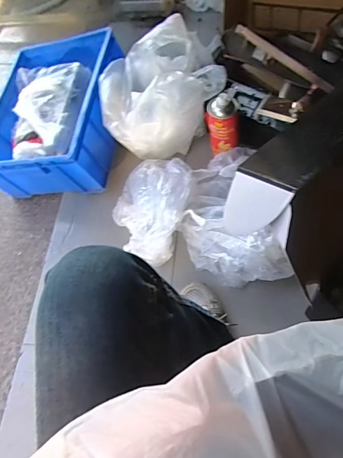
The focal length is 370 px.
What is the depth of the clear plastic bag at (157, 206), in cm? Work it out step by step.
Edges: (178, 158), (147, 263)
Real span ≈ 23.9 cm
Span in pixels = √((178 − 147)² + (263 − 158)²) = 109 px
Distance = focal length × real span ÷ span in pixels = 370 × 23.9 ÷ 109 = 81.1 cm
